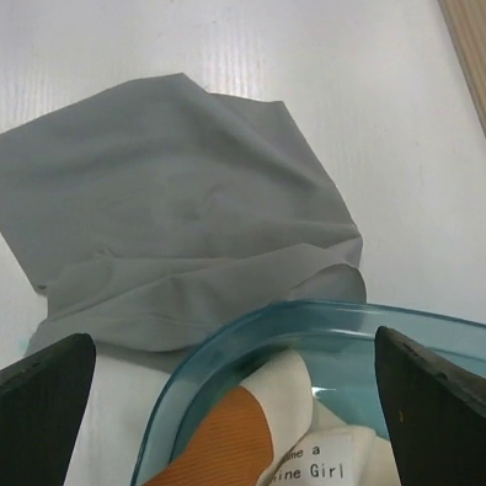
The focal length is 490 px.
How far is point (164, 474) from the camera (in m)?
0.187
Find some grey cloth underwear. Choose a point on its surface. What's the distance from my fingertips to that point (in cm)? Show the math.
Where the fingertips would meet: at (232, 342), depth ≈ 14.9 cm
Grey cloth underwear: at (166, 208), depth ≈ 28.5 cm
Forward = object depth − fingertip depth = 28.5 − 14.9 = 13.6 cm
Right of the fingertips ≈ -4.3 cm
Down from the fingertips ≈ -6.0 cm
Total distance = √(forward² + right² + down²) = √(13.6² + (-4.3)² + (-6.0)²) = 15.5 cm
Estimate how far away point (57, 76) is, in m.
0.284
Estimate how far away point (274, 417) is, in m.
0.227
